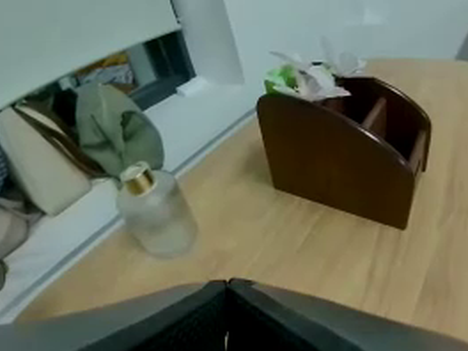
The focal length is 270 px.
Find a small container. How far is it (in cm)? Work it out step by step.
Location: (153, 208)
Opposite edges: (126, 225), (183, 197)
Size in pixels = sqrt((183 - 126)^2 + (225 - 197)^2) = 64 px
Actual size: about 6.5 cm
Depth = focal length * actual size / size in pixels = 270 * 6.5 / 64 = 27.4 cm
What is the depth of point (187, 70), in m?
1.03
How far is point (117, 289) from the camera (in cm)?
25.2
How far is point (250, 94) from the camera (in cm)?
93.4
